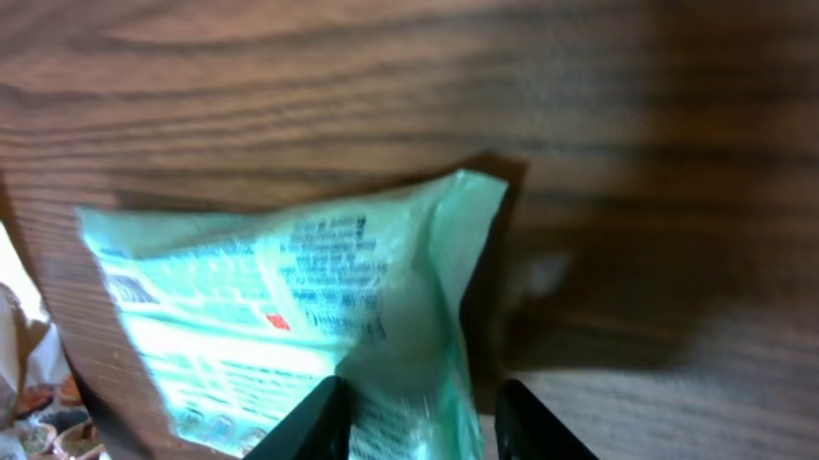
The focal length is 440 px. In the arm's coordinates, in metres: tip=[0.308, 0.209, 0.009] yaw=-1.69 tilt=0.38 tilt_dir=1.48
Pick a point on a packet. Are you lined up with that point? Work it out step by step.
Packet: at (274, 300)
Where the gripper would land: (426, 400)
Gap right in the picture ≈ -0.033 m
Gap up in the picture ≈ 0.021 m
Picture right, in the arm's axes = (cos(yaw), sin(yaw)) = (cos(-1.69), sin(-1.69)) = (-0.119, -0.993)
Picture up, in the arm's axes = (-sin(yaw), cos(yaw)) = (0.993, -0.119)
Move = gap right × picture right + gap up × picture up = -0.033 × (-0.119, -0.993) + 0.021 × (0.993, -0.119) = (0.025, 0.030) m
New position = tip + move = (0.308, 0.209) + (0.025, 0.030) = (0.333, 0.239) m
Distance to move = √(0.025² + 0.030²) = 0.039 m
Lined up (within 0.02 m)? 0.039 ≥ 0.02, so no
